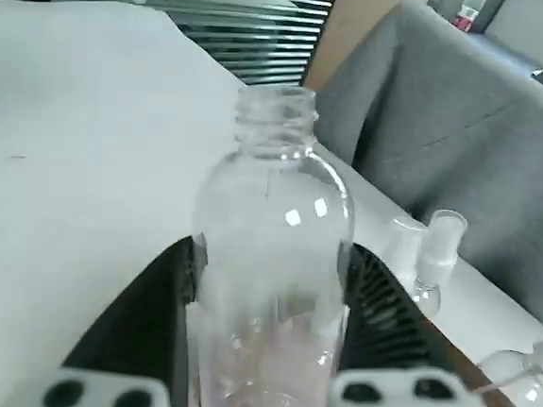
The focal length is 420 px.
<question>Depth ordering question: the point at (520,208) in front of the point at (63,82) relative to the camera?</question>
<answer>yes</answer>
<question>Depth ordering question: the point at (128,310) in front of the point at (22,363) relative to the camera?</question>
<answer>yes</answer>
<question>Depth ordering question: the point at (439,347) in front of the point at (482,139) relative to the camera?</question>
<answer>yes</answer>
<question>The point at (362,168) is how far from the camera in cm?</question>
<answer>52.9 cm</answer>
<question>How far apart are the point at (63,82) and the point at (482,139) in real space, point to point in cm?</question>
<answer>46.2 cm</answer>
